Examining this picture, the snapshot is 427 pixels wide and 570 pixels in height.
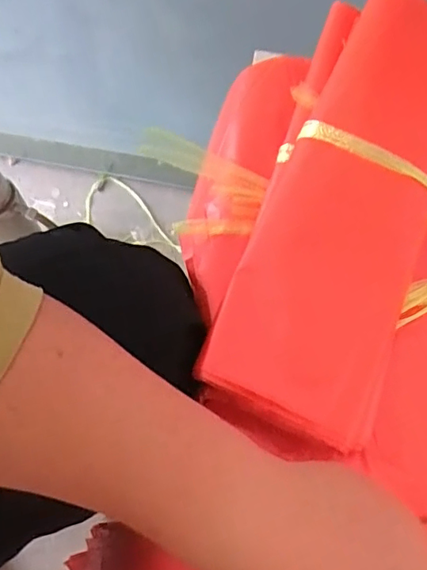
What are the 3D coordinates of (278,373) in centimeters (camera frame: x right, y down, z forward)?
(4.1, 5.5, 33.0)

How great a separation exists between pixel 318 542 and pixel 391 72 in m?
0.34

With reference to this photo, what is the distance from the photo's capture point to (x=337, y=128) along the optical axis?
38.0cm

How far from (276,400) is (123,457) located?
0.399 feet

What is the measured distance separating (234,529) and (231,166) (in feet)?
0.88

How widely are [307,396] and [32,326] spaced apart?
6.69 inches

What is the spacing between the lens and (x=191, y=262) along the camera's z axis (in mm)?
397

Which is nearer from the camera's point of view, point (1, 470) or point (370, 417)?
point (1, 470)

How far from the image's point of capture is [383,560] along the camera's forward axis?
248 millimetres

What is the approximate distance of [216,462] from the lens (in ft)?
0.78

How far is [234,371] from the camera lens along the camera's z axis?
33.1 cm

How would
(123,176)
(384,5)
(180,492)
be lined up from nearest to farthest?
(180,492) → (384,5) → (123,176)

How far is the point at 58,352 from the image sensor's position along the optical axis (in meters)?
0.25

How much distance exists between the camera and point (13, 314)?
0.828 feet

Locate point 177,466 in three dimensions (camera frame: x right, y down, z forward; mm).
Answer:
(-16, 79, 234)

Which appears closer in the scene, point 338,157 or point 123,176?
point 338,157

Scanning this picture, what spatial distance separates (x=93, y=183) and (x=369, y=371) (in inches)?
26.10

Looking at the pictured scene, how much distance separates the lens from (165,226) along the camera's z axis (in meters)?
0.88

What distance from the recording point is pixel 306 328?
34.0 centimetres

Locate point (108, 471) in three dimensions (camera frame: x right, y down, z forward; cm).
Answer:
(-4.5, 7.9, 23.1)

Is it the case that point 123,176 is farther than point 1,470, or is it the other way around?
point 123,176

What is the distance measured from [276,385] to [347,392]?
46mm

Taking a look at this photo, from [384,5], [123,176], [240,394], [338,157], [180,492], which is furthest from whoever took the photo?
[123,176]
